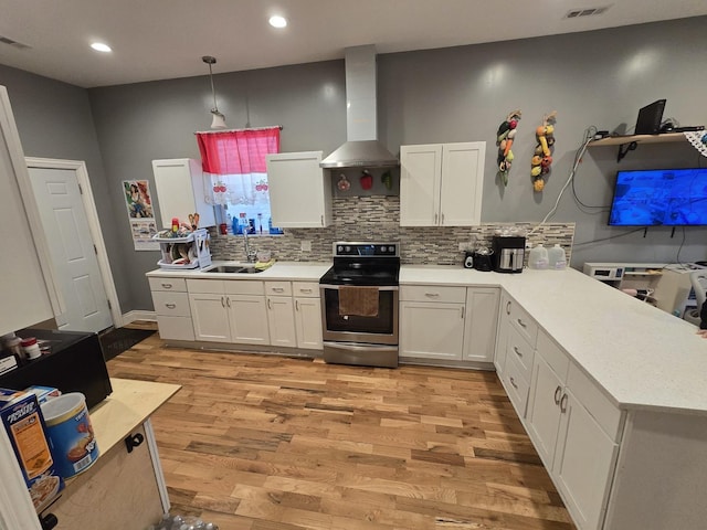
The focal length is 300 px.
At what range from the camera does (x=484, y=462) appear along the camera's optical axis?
1.81m

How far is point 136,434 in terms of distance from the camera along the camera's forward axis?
4.03 feet

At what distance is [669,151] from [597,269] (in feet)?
3.69

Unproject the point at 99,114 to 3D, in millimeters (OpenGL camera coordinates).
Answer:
(-2961, 1761, -3482)

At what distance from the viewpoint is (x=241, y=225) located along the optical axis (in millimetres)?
3473

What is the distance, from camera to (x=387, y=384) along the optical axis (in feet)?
8.35

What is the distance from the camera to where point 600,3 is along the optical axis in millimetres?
2078

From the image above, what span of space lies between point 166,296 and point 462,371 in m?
3.04

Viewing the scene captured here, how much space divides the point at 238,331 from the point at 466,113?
3086 mm

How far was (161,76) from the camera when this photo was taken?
3164mm

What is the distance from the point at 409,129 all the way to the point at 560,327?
2161mm

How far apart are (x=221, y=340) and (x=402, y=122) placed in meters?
2.86

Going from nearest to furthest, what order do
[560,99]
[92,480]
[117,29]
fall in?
[92,480]
[117,29]
[560,99]

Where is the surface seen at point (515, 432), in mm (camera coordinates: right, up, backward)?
(1098, -1136, -2023)

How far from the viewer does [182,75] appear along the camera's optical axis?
316 centimetres

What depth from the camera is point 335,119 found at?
301 centimetres

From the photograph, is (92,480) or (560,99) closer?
(92,480)

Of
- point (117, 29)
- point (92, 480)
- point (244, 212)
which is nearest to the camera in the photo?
point (92, 480)

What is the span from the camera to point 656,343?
1.42m

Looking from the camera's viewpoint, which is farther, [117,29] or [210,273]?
[210,273]

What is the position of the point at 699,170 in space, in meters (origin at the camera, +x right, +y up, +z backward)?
(2.83, 0.77, -2.44)

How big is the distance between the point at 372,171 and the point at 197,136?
195cm

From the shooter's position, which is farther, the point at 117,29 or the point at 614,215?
the point at 614,215
